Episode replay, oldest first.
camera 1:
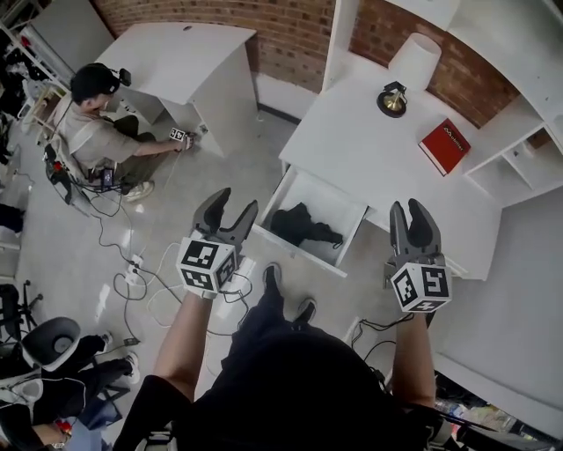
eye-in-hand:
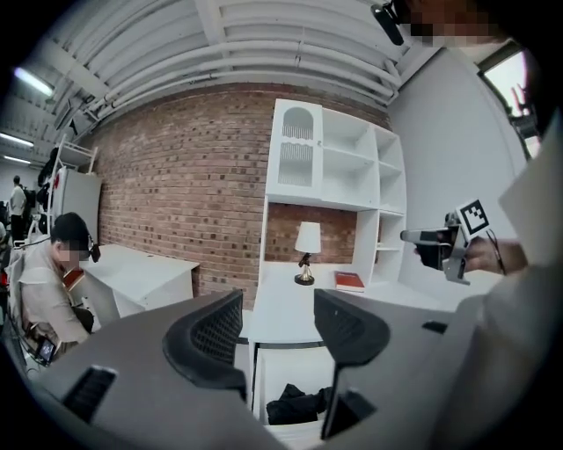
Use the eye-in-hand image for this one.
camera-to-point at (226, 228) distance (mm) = 988
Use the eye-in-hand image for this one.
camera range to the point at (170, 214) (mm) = 951
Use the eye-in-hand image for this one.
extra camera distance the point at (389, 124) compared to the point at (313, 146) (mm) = 399
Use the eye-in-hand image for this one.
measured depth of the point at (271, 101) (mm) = 985
